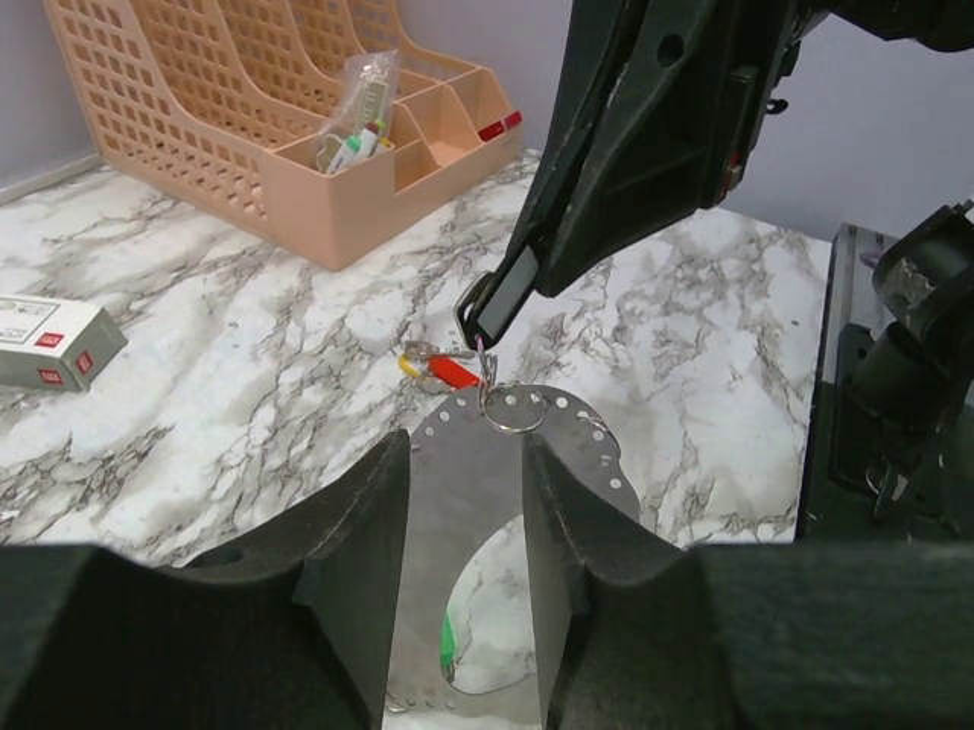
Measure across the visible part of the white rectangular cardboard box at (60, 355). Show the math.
Physical size ≈ 6.2 cm
Opposite edges: (57, 390), (65, 300)
Apparent size = sqrt((65 - 57)^2 + (390 - 300)^2) = 90 px
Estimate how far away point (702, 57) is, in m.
0.191
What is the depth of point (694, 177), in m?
0.218
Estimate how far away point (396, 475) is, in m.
0.130
